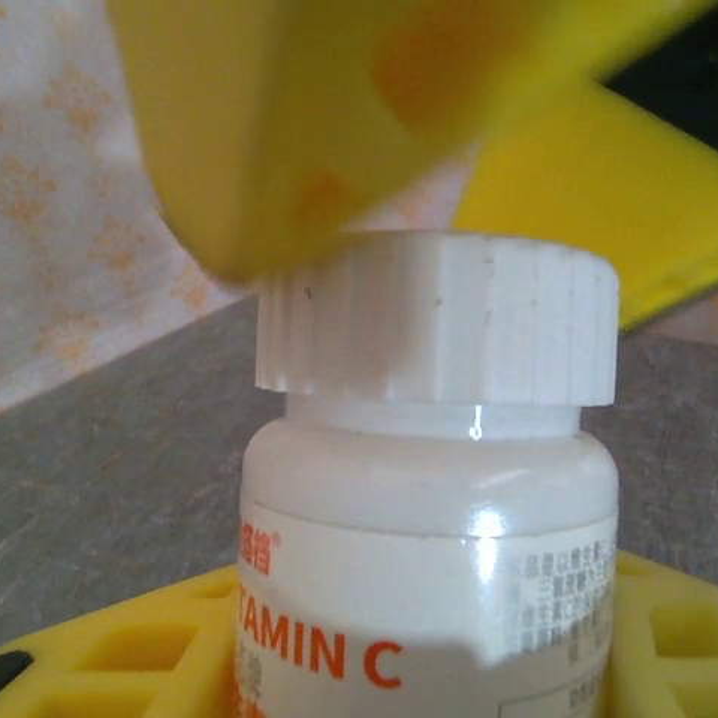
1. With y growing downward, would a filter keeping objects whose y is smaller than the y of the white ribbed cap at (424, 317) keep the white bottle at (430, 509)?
No.
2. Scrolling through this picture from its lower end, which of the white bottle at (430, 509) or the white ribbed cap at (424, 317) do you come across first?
The white bottle.
